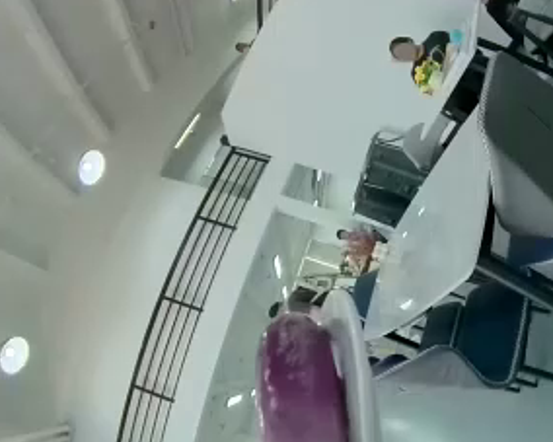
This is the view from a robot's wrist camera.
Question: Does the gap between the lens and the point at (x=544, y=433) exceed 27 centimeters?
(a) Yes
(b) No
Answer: a

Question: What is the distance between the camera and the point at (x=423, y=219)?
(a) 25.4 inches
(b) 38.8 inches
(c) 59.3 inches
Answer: b

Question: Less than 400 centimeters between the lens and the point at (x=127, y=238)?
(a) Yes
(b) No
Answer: b

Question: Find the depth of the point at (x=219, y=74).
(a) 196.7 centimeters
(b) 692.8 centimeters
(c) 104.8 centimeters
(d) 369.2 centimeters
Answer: b

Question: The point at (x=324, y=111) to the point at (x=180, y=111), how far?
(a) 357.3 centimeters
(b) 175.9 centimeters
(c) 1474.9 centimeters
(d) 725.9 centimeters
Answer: a

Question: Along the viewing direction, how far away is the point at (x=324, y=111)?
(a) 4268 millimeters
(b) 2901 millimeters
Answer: a

